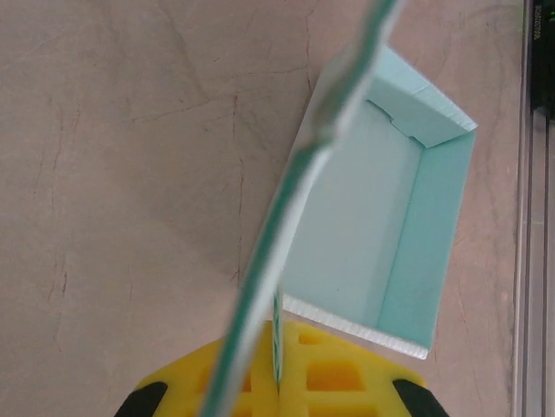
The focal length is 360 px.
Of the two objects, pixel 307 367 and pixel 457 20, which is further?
pixel 457 20

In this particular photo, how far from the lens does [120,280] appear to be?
16.2 cm

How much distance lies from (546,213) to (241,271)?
1.069 feet

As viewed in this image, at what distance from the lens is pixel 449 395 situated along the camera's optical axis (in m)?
0.255

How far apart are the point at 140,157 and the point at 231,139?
0.050m

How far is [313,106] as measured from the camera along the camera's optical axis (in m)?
0.226

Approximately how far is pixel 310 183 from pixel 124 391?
0.142 metres

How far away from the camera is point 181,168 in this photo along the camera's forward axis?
0.182 meters

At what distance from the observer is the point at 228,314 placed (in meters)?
0.183

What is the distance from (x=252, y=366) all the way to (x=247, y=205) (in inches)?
5.21

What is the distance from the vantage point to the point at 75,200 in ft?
0.515

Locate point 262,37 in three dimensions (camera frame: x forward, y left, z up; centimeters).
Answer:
(21.6, 0.9, 10.3)

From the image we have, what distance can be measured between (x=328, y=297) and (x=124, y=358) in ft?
0.375

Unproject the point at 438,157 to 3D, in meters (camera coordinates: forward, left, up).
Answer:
(0.252, -0.114, 0.036)

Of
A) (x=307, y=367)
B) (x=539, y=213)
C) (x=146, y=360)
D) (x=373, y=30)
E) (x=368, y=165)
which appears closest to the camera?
(x=307, y=367)

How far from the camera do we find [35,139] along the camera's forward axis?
0.153 metres

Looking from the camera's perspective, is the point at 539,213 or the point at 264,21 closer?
the point at 264,21

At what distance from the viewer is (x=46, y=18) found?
160 millimetres

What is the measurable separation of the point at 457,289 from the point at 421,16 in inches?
8.75

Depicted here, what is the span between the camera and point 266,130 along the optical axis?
0.209 meters

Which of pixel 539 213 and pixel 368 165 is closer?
pixel 368 165

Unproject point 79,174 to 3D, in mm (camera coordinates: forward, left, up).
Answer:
(159, 89, 15)

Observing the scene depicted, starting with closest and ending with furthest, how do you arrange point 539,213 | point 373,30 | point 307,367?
1. point 307,367
2. point 373,30
3. point 539,213
